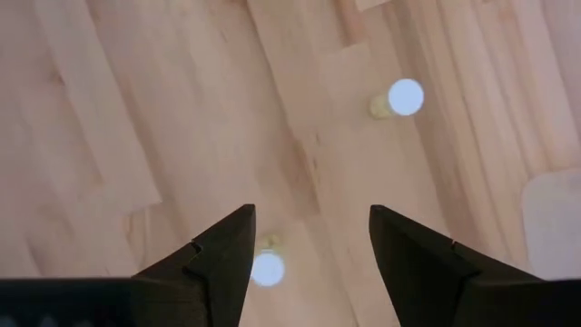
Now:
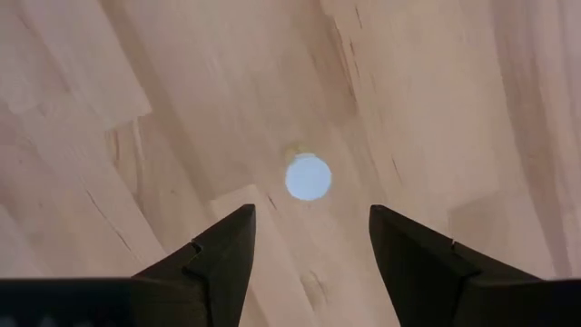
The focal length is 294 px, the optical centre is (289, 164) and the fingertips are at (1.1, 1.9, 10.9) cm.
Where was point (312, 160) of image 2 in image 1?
[270, 256]
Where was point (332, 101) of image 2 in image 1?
[299, 201]
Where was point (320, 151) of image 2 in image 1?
[288, 240]
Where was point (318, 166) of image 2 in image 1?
[275, 261]
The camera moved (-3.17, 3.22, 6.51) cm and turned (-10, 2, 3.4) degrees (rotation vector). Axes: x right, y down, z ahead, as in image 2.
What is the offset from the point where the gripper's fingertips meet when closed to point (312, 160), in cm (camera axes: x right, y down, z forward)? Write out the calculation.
Match in image 1: (270, 256)
Lens distortion: small
Corrected for the turn = (270, 256) rotated by (10, -2, -3.4) degrees = (264, 203)
Disparity in x = 264 − 312 = -48 px
Pixels from centre = 264 − 289 = -25 px
Depth = (focal length × move right − pixels from centre × move ahead) ÷ disparity = (294 × (-3.17) − (-25) × 6.51) ÷ (-48) = (-931.98 − (-162.75)) ÷ (-48) = -769.23 ÷ (-48) = 16.0 cm
Right of the camera = (x − centre x) × depth ÷ focal length = (312 − 289) × 16.0 ÷ 294 = 1.3 cm
Down from the camera = (y − centre y) × depth ÷ focal length = (160 − 164) × 16.0 ÷ 294 = -0.2 cm
From the fingertips = (right, down, depth) − fingertips = (1.3, -0.2, 16.0) − (1.1, 1.9, 10.9) = (0.2, -2.1, 5.1) cm
Between the fingers? no
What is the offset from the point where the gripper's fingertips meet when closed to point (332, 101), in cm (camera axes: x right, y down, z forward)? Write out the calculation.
Match in image 1: (299, 201)
Lens distortion: small
Corrected for the turn = (299, 201) rotated by (10, -2, -3.4) degrees = (289, 149)
Disparity in y = 149 − 101 = 48 px
Pixels from centre = 149 − 164 = -15 px
Depth = (focal length × move down − pixels from centre × move ahead) ÷ disparity = (294 × 3.22 − (-15) × 6.51) ÷ 48 = (946.68 − (-97.65)) ÷ 48 = 1044.33 ÷ 48 = 21.8 cm
Right of the camera = (x − centre x) × depth ÷ focal length = (332 − 289) × 21.8 ÷ 294 = 3.2 cm
Down from the camera = (y − centre y) × depth ÷ focal length = (101 − 164) × 21.8 ÷ 294 = -4.7 cm
From the fingertips = (right, down, depth) − fingertips = (3.2, -4.7, 21.8) − (1.1, 1.9, 10.9) = (2.1, -6.6, 10.9) cm
Between the fingers? no
